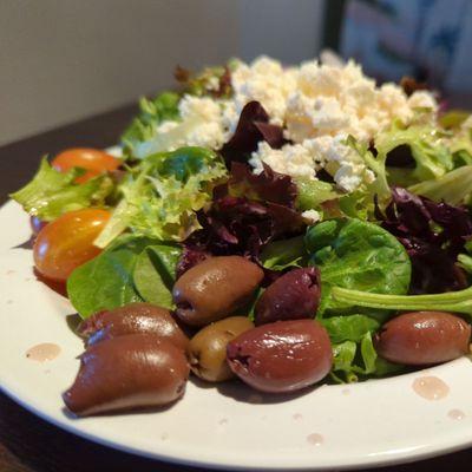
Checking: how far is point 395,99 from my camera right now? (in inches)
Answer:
roughly 10.1 in
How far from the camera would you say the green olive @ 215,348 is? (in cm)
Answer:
roughly 18.8 cm
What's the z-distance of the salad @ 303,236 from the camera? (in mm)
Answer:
roughly 226 mm
